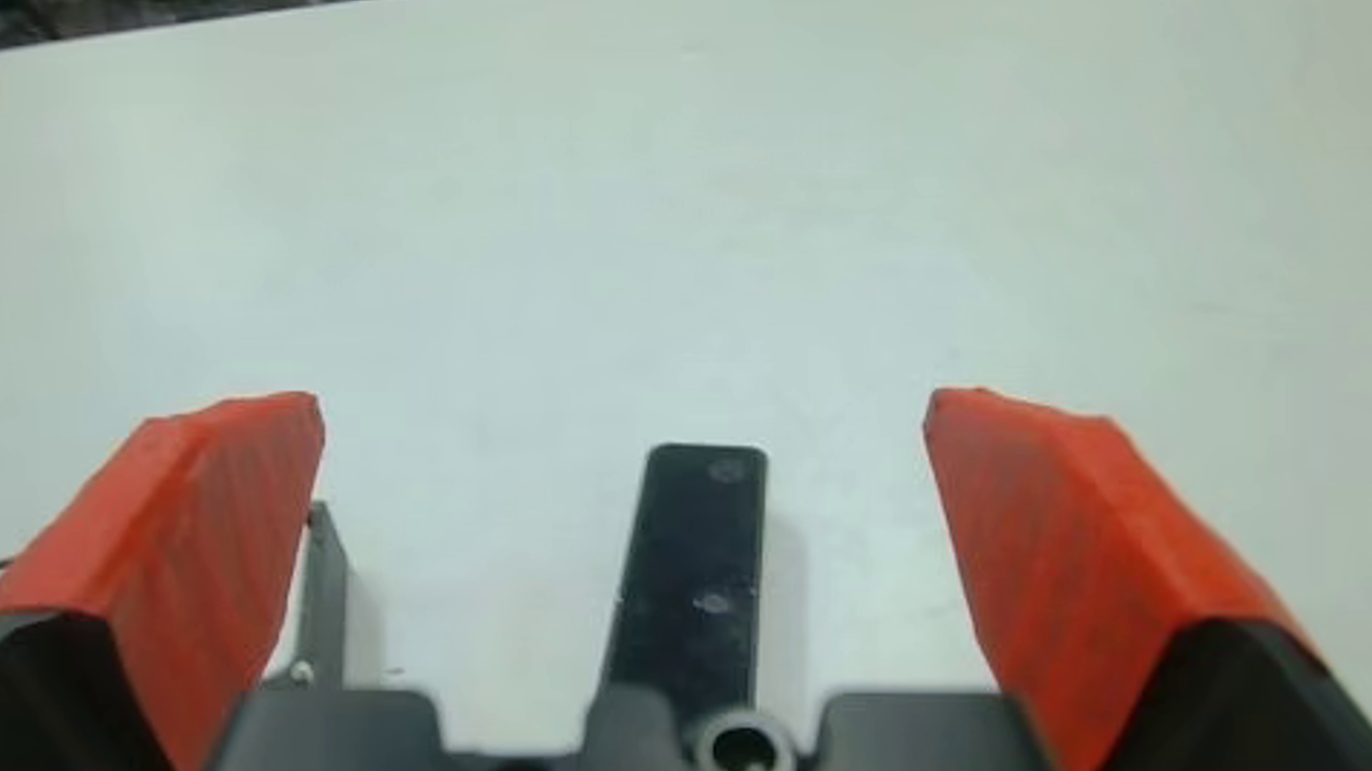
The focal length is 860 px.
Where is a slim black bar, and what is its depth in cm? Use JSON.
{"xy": [700, 568], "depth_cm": 16.4}
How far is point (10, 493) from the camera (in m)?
0.225
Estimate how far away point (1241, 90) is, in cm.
35.7
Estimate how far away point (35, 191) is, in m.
0.384
